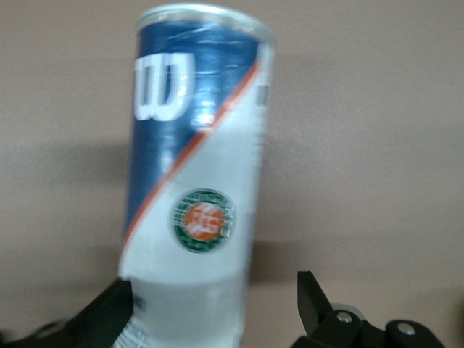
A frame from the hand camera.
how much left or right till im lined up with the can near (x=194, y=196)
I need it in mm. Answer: left by 7
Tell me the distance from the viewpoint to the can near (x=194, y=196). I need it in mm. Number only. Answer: 124
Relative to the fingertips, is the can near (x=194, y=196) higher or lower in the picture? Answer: higher
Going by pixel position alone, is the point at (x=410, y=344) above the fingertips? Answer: no
